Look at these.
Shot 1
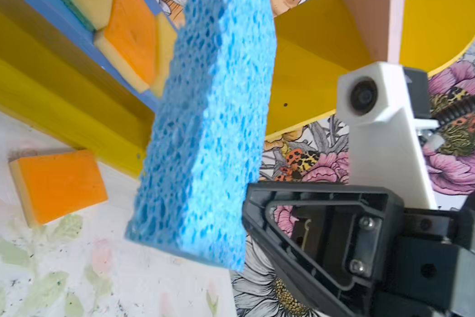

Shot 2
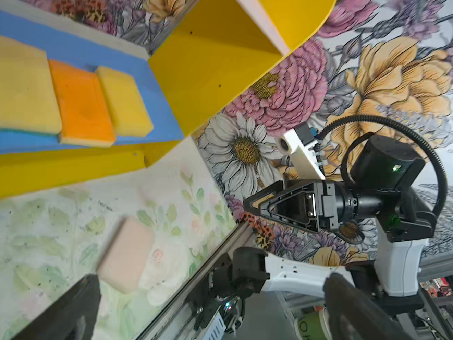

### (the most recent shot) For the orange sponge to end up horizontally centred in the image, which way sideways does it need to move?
right

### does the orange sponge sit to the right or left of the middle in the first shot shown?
left

